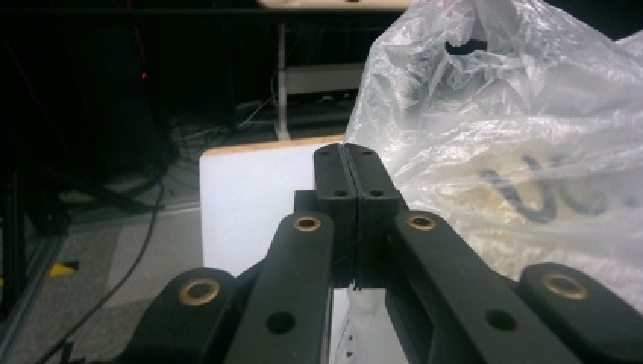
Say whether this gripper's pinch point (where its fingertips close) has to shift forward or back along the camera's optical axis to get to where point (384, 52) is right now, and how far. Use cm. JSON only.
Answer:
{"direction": "forward", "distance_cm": 5.5}

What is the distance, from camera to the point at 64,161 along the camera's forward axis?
3.936 feet

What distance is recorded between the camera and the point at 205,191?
40.2cm

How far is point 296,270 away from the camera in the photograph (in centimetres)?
6.3

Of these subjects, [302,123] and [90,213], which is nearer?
[90,213]

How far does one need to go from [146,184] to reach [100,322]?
66.0 centimetres

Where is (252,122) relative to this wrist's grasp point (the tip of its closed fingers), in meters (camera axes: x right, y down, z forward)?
(-0.436, -0.372, 1.920)

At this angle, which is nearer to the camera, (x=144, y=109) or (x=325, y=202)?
(x=325, y=202)

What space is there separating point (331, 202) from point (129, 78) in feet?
4.880

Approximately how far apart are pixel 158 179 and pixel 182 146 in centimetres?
29.7

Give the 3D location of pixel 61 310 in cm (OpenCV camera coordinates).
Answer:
(-81.2, 40.0, 101.8)

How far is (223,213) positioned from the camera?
372 millimetres

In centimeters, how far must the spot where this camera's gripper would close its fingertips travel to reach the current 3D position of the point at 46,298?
134.3

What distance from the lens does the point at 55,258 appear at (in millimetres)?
1171

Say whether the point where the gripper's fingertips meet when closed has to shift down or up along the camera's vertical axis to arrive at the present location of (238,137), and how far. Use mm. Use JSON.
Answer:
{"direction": "up", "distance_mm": 257}

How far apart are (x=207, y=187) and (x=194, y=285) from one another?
36.9 centimetres

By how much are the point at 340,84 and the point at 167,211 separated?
44.61 inches

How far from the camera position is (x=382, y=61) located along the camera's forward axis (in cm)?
16.7

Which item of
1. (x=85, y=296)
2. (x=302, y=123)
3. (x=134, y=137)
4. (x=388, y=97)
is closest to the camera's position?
(x=388, y=97)

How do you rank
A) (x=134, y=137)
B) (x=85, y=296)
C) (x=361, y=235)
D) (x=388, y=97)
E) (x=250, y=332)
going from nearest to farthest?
(x=250, y=332)
(x=361, y=235)
(x=388, y=97)
(x=85, y=296)
(x=134, y=137)

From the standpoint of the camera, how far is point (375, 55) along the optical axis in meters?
0.166

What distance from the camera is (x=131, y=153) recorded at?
1.432 meters

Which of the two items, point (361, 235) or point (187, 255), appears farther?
point (187, 255)

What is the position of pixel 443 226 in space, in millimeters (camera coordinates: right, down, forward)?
(28, 10, 75)

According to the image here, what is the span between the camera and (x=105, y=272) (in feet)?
3.735

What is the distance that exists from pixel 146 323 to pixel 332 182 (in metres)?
0.057

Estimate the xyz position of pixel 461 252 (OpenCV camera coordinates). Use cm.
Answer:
(2.8, 1.4, 6.5)
